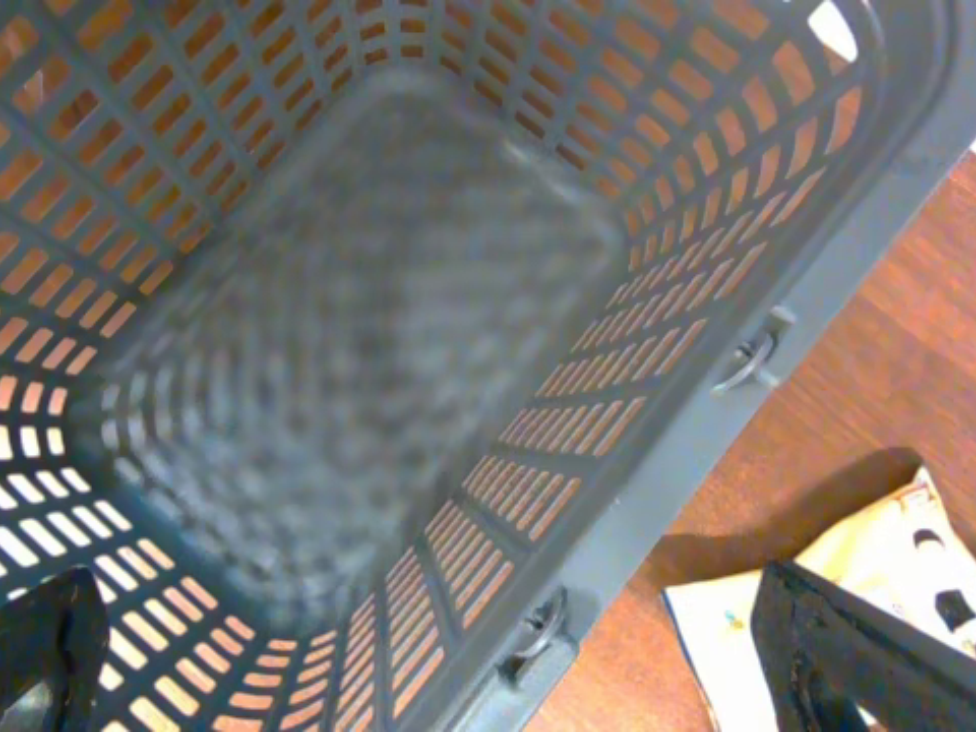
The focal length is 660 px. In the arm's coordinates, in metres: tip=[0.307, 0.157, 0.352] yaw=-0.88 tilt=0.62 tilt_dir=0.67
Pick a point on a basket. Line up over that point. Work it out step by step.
Basket: pixel (308, 297)
Where the gripper would land: (422, 505)
Offset right in the picture ~ -0.079 m
Offset up in the picture ~ 0.138 m
Picture right, in the arm's axes = (cos(yaw), sin(yaw)) = (cos(-0.88), sin(-0.88)) = (0.637, -0.771)
Picture up, in the arm's axes = (-sin(yaw), cos(yaw)) = (0.771, 0.637)
Move = offset right * picture right + offset up * picture up = -0.079 * (0.637, -0.771) + 0.138 * (0.771, 0.637) = (0.056, 0.149) m
Goal = tip + move = (0.307, 0.157) + (0.056, 0.149) = (0.363, 0.306) m
Distance to move = sqrt(0.056**2 + 0.149**2) = 0.159 m
Lined up before moving (within 0.02 m)? 0.159 >= 0.02, so no
